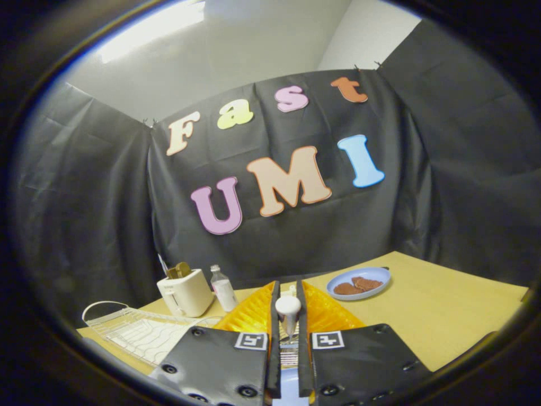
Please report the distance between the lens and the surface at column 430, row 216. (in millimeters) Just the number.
650

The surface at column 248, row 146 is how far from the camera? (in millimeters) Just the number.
998

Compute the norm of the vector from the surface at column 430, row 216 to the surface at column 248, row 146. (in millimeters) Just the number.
1066

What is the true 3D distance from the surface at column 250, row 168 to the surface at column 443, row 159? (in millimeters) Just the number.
1028

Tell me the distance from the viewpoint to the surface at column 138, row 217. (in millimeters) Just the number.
962

